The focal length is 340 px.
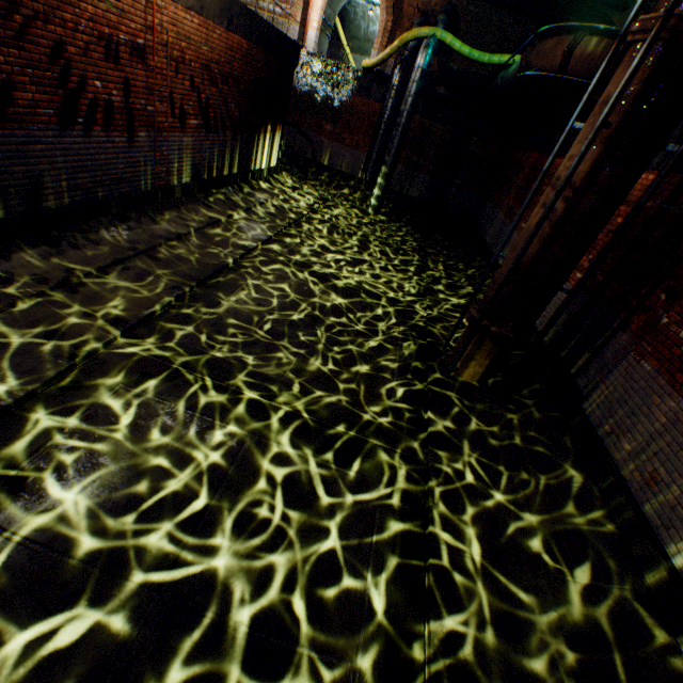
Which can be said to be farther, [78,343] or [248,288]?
[248,288]

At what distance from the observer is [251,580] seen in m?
3.39

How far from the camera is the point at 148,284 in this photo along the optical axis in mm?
6379

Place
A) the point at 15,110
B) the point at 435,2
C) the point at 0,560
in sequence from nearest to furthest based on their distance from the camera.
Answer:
the point at 0,560 → the point at 15,110 → the point at 435,2

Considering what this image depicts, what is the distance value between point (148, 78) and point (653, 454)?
10.7 m

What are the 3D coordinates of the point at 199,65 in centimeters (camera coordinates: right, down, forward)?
(-343, -664, 822)

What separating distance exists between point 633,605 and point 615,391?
287 centimetres

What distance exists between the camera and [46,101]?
17.4 ft

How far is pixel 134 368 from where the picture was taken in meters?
4.88

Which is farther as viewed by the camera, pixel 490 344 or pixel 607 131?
pixel 490 344

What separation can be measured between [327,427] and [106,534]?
276 centimetres

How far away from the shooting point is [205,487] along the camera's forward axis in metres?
3.99

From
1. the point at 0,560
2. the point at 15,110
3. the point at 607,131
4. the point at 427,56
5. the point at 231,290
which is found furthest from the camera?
the point at 427,56

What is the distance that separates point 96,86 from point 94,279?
3.41 m

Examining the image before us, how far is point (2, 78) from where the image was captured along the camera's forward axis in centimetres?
468

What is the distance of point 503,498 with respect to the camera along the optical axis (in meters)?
4.59

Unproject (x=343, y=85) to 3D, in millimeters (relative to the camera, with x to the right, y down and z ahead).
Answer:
(81, -12864, 17188)

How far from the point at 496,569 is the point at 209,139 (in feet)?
37.8

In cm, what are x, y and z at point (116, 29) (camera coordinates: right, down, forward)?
(-392, -545, 596)

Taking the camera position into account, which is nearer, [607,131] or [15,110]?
[607,131]

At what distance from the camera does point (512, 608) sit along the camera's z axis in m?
3.52

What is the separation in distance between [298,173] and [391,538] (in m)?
18.7

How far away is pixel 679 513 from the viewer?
148 inches
